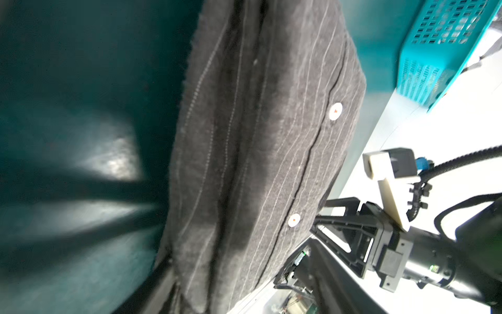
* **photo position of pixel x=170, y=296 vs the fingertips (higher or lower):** lower
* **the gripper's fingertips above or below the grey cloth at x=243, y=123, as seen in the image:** below
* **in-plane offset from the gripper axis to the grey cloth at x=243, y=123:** left 0.001 metres, up 0.066 metres
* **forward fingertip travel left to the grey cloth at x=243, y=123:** 0.007 metres
